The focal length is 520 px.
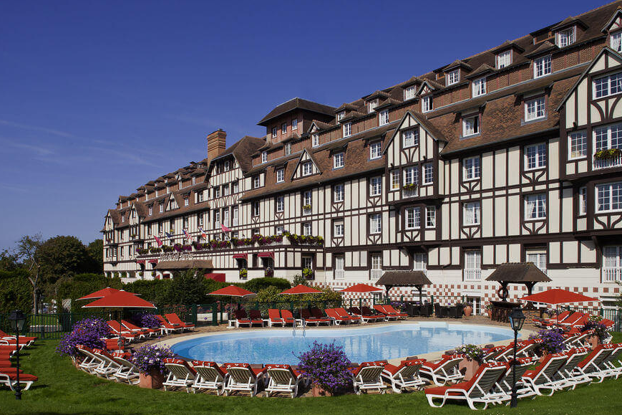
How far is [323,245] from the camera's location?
123 ft

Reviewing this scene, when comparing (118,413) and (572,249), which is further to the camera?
(572,249)

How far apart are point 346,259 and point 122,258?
155 ft

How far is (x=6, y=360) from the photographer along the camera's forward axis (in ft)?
39.1

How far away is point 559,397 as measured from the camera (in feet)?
34.6

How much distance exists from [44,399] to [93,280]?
78.2 feet

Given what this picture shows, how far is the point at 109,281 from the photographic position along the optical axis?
3207cm

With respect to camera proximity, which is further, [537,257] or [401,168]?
[401,168]

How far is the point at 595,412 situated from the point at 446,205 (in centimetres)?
2081

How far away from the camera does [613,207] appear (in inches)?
879

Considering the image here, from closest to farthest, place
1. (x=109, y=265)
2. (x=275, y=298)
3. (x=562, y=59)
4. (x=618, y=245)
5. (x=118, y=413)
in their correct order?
(x=118, y=413)
(x=618, y=245)
(x=562, y=59)
(x=275, y=298)
(x=109, y=265)

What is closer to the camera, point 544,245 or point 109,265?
point 544,245

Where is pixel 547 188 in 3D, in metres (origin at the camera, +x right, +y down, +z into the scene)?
(11.07, -0.91, 24.82)

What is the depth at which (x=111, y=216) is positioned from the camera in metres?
76.5

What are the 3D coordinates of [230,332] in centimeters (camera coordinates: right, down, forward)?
(-339, 526, 2202)

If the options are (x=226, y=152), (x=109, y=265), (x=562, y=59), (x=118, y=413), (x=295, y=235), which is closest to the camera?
(x=118, y=413)

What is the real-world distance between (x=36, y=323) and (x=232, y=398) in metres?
15.2

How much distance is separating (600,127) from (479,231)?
7.72m

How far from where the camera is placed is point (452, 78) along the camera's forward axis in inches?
1300

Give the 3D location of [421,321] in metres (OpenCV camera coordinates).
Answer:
(5.32, 5.50, 25.47)

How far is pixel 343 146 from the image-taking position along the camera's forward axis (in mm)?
36133

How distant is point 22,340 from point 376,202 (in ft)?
71.0

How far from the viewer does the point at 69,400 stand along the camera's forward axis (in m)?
10.6
